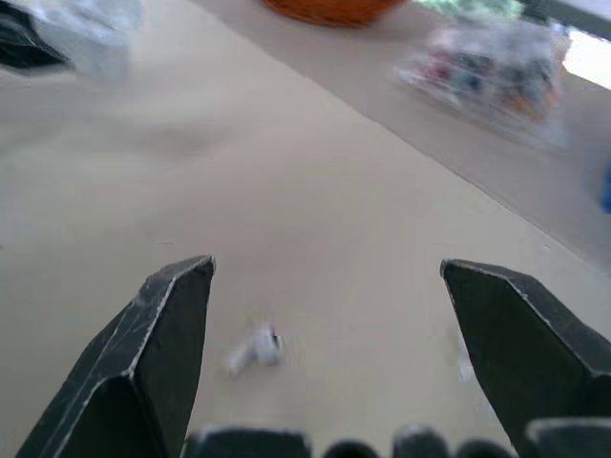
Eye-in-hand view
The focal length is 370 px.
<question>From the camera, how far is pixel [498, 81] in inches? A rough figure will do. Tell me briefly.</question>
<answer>Pixel [498, 81] sits 14 inches from the camera.</answer>
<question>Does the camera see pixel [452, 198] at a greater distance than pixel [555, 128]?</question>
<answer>No.</answer>
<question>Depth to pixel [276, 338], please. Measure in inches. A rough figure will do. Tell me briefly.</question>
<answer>From the viewpoint of this photo, pixel [276, 338] is 7 inches away.</answer>
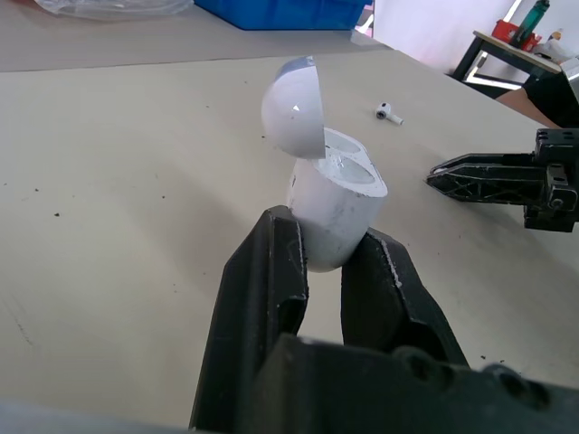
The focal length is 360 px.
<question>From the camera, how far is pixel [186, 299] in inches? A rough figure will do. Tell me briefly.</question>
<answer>Pixel [186, 299] sits 6 inches from the camera.</answer>
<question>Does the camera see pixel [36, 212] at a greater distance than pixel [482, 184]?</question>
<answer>No.</answer>
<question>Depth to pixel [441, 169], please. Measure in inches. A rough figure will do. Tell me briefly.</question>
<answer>From the viewpoint of this photo, pixel [441, 169] is 11 inches away.</answer>
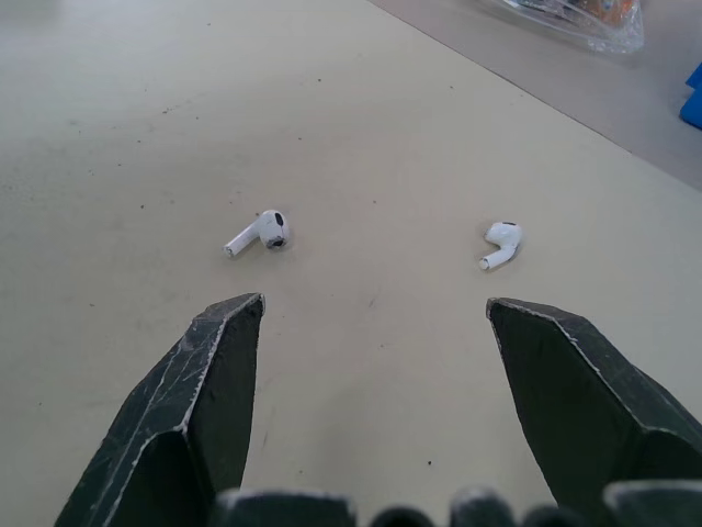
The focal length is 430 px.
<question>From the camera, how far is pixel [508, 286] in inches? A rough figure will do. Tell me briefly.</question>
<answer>Pixel [508, 286] sits 8 inches from the camera.</answer>
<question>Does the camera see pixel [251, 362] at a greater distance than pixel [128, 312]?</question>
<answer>No.</answer>
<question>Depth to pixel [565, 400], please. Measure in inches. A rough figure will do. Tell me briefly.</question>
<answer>From the viewpoint of this photo, pixel [565, 400] is 3 inches away.</answer>
